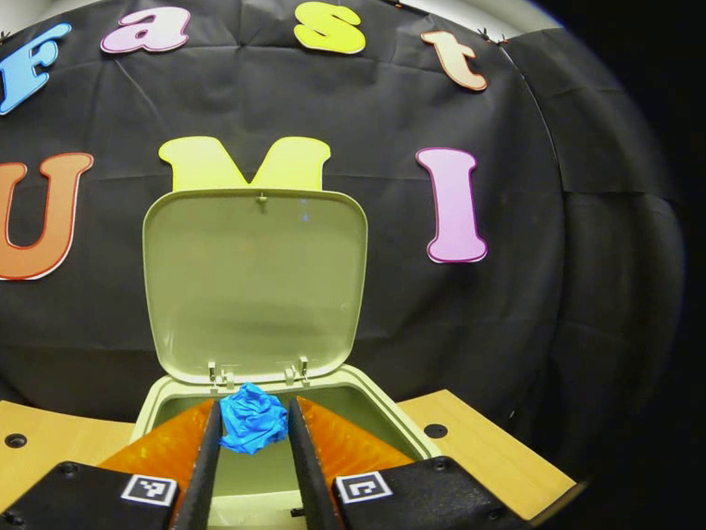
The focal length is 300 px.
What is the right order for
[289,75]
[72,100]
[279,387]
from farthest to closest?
[289,75]
[72,100]
[279,387]

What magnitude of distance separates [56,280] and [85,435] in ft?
1.206

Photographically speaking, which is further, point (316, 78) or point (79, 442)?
point (316, 78)

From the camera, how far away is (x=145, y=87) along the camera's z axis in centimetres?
42.3

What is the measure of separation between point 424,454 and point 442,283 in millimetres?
559

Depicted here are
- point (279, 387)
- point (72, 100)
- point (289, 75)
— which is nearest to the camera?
point (279, 387)

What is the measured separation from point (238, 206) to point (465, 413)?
26.73 inches

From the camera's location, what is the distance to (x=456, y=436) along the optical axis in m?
0.493

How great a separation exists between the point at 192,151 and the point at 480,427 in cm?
90.1

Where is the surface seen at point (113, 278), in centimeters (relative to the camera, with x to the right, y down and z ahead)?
(-43.1, 2.3, 41.0)

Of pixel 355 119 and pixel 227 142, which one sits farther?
pixel 355 119

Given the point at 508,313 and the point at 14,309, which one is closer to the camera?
the point at 14,309

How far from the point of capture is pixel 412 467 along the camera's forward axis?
0.221 feet

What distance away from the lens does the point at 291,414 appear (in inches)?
4.77

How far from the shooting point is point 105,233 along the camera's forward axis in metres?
0.402

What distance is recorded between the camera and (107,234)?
0.406 metres

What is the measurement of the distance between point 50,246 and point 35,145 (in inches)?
11.27

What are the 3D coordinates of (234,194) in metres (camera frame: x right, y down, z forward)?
(-0.090, -0.065, 0.214)

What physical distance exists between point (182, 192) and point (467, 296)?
666 millimetres

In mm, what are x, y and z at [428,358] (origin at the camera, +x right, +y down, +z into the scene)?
(203, 253, 698)

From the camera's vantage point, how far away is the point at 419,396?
705 millimetres

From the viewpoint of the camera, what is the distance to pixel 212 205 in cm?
20.8

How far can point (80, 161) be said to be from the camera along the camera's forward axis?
36.5cm
